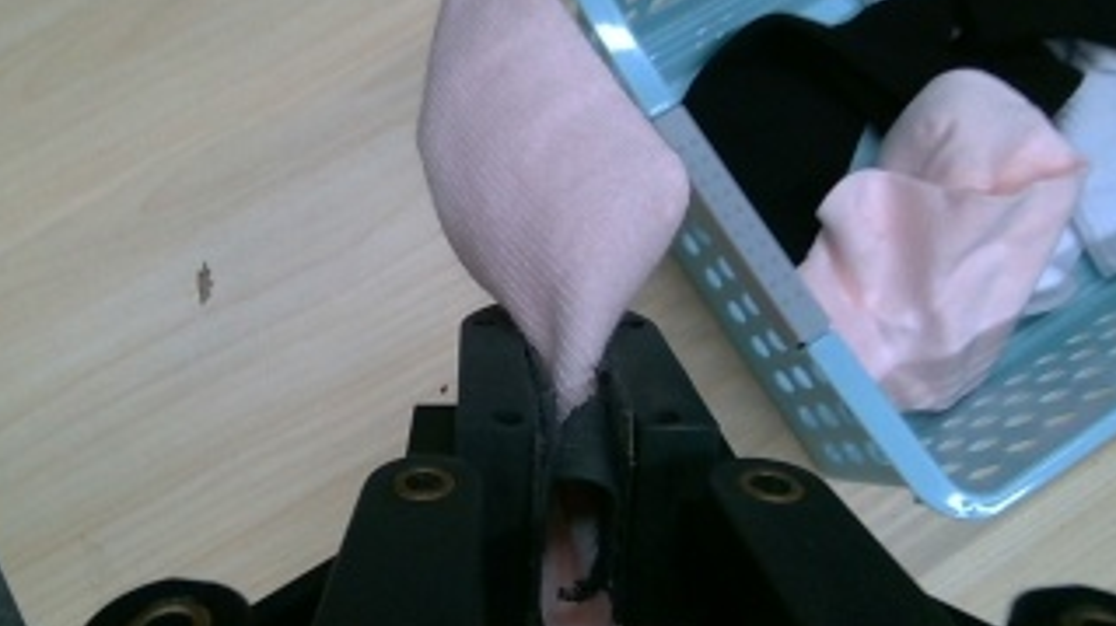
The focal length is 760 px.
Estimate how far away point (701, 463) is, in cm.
8.0
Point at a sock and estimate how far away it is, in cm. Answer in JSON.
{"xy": [946, 218], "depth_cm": 27.1}
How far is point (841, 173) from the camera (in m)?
0.309
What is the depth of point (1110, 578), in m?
0.289
